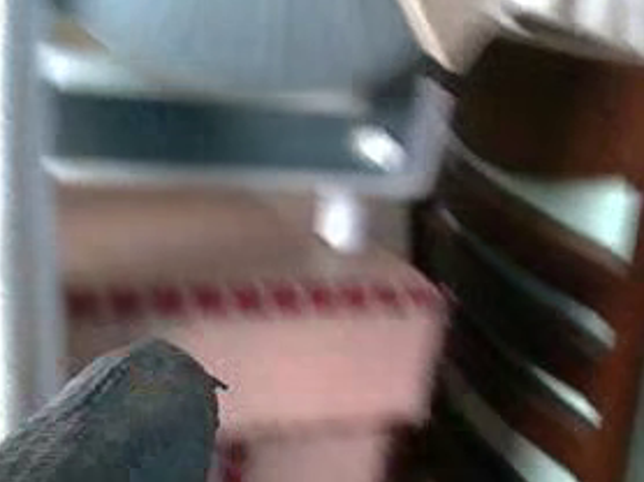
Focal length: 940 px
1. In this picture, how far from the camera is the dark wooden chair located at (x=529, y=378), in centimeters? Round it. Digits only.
76
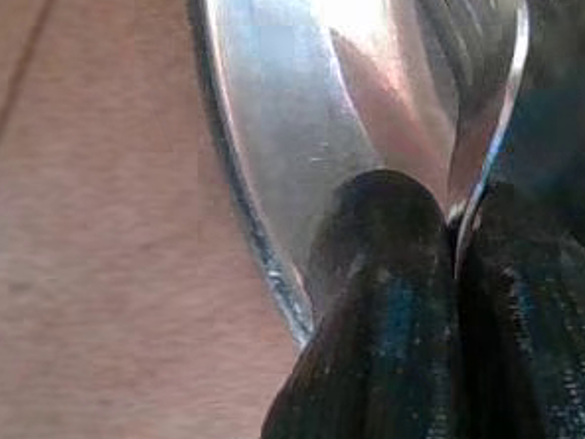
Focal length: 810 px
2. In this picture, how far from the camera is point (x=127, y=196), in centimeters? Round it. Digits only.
15
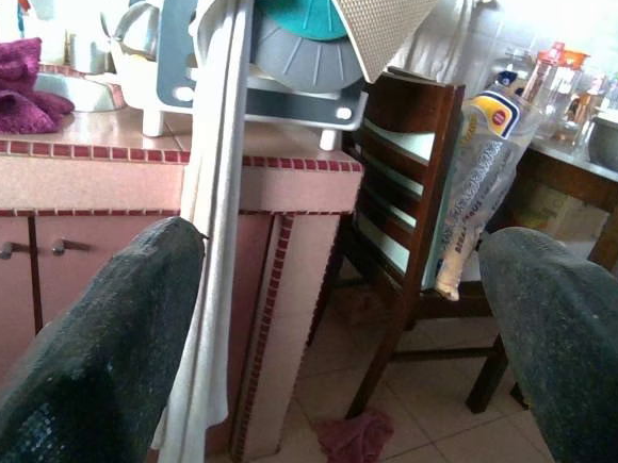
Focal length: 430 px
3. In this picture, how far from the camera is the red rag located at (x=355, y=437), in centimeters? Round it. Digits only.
103
